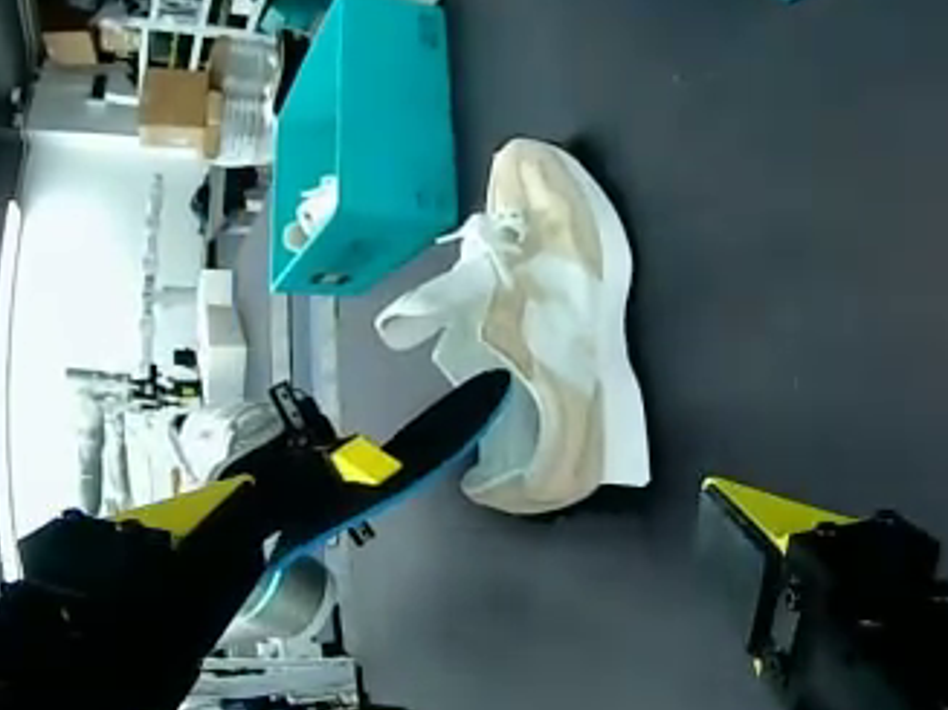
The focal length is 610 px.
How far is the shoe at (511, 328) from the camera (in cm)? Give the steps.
True size ≈ 16.2 cm
Edge pixels: (384, 339), (621, 319)
Apparent size = √((621 − 384)² + (339 − 319)²) = 238 px
Depth = focal length × true size ÷ apparent size = 610 × 16.2 ÷ 238 = 41.5 cm
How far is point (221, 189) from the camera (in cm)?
372.5
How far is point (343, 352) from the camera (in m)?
1.011
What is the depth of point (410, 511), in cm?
74.5
